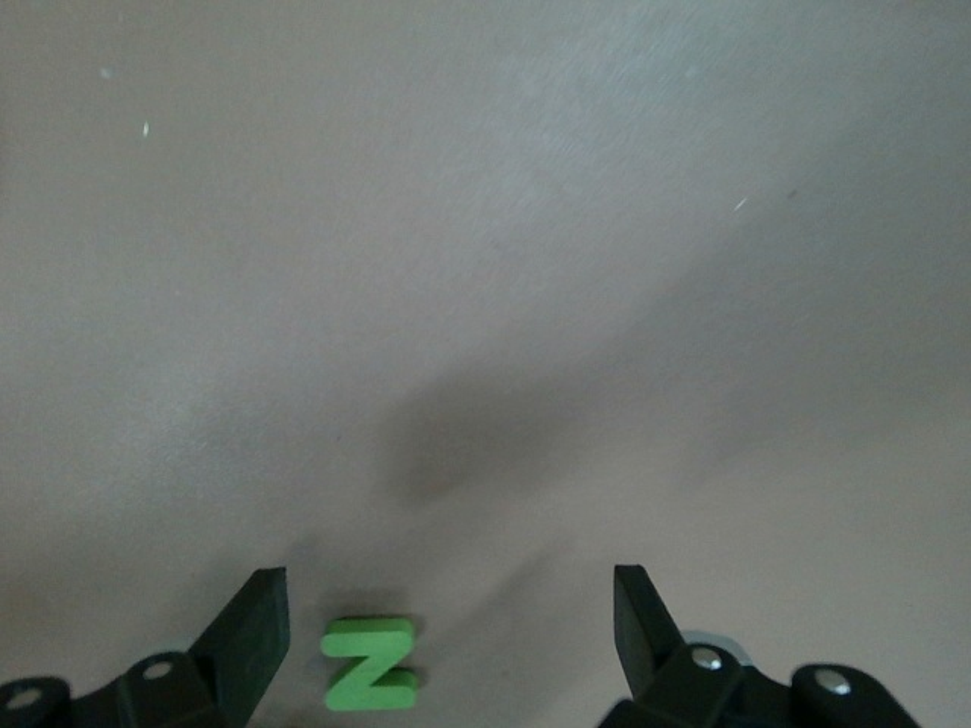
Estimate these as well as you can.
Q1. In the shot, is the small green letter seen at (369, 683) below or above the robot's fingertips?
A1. below

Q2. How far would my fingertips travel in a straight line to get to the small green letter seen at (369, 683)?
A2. 73 millimetres

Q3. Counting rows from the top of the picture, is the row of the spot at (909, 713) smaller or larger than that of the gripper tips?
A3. larger

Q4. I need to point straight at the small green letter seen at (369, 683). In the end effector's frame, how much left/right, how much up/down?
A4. left: 31 millimetres, then down: 56 millimetres

